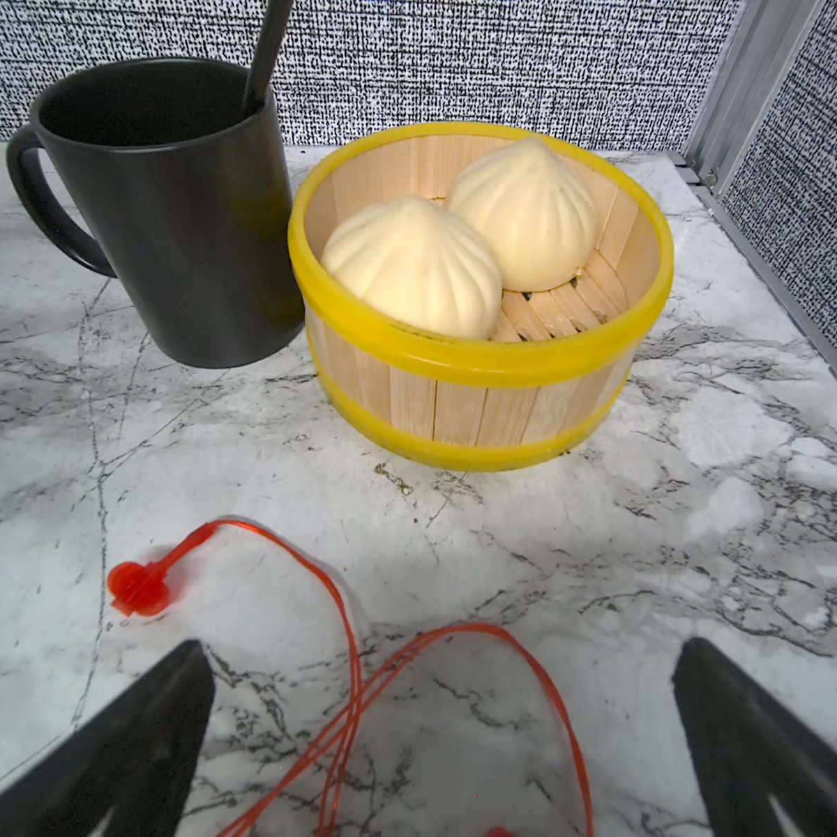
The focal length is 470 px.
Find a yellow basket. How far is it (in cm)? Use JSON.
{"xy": [468, 405], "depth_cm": 16.8}
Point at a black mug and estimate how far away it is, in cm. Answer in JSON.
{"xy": [175, 176], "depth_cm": 16.0}
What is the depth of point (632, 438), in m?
0.22
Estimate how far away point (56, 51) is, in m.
0.32
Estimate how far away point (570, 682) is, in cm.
15.4
